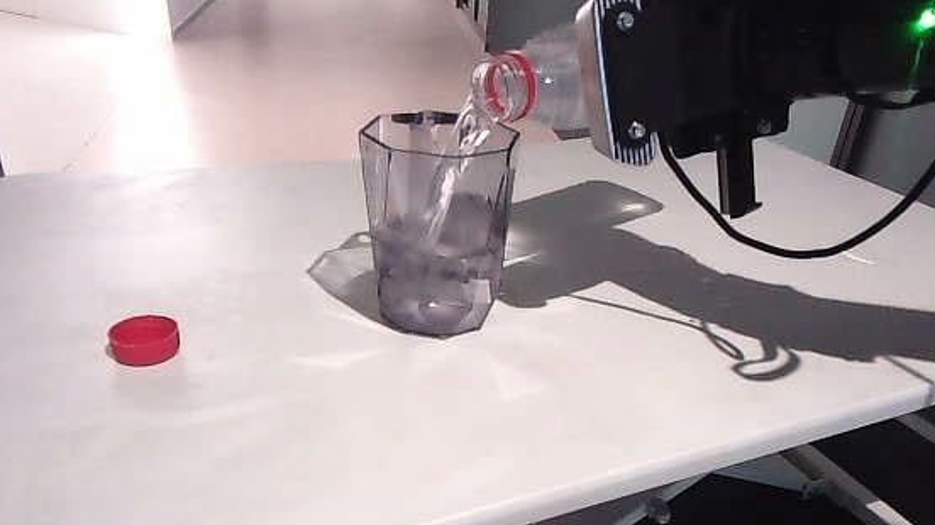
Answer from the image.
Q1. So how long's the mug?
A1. Approx. 12.3 centimeters.

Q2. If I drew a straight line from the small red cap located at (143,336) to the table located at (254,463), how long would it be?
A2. Approx. 11.2 centimeters.

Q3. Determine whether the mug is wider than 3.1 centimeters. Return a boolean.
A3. True

